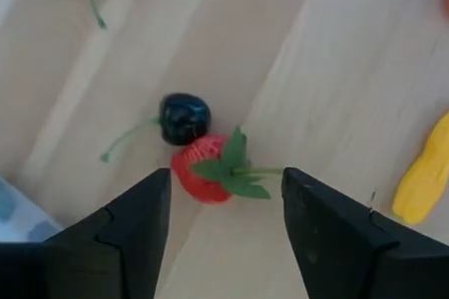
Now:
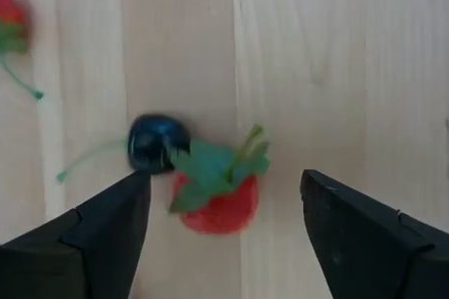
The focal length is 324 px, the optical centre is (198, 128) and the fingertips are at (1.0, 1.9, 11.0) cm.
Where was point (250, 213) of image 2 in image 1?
[225, 199]
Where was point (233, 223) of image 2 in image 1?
[206, 197]
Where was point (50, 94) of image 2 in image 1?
[110, 29]
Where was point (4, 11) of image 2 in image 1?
out of view
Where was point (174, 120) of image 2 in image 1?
[206, 105]
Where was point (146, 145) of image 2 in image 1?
[178, 118]
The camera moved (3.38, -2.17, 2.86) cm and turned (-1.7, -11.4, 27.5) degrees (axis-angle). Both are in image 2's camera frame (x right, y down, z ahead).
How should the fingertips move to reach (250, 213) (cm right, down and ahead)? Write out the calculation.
Same point in image 1: (225, 199)
Lens distortion: small
With the camera's turn undone = (225, 199) rotated by (1.7, 11.4, -27.5) degrees = (318, 155)
Disparity in x = 318 - 250 = 68 px
Pixels from centre = 318 - 198 = 120 px
Depth = (focal length * move right - pixels from centre * move ahead) / disparity = (324 * 3.38 - 120 * 2.86) / 68 = (1095.12 - 343.2) / 68 = 751.92 / 68 = 11.1 cm
Right of the camera = (x - centre x) * depth / focal length = (250 - 198) * 11.1 / 324 = 1.8 cm
Down from the camera = (y - centre y) * depth / focal length = (213 - 128) * 11.1 / 324 = 2.9 cm
Offset = (right, down, depth) - fingertips = (1.8, 2.9, 11.1) - (1.0, 1.9, 11.0) = (0.8, 1.0, 0.1) cm
Between the fingers? maybe
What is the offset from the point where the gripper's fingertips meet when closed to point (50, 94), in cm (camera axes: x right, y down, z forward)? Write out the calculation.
Same point in image 1: (110, 29)
Lens distortion: small
With the camera's turn undone = (110, 29) rotated by (1.7, 11.4, -27.5) degrees = (138, 59)
Disparity in x = 138 - 50 = 88 px
Pixels from centre = 138 - 198 = -60 px
Depth = (focal length * move right - pixels from centre * move ahead) / disparity = (324 * 3.38 - (-60) * 2.86) / 88 = (1095.12 - (-171.6)) / 88 = 1266.72 / 88 = 14.4 cm
Right of the camera = (x - centre x) * depth / focal length = (50 - 198) * 14.4 / 324 = -6.6 cm
Down from the camera = (y - centre y) * depth / focal length = (94 - 128) * 14.4 / 324 = -1.5 cm
Offset = (right, down, depth) - fingertips = (-6.6, -1.5, 14.4) - (1.0, 1.9, 11.0) = (-7.6, -3.4, 3.4) cm
Between the fingers? no
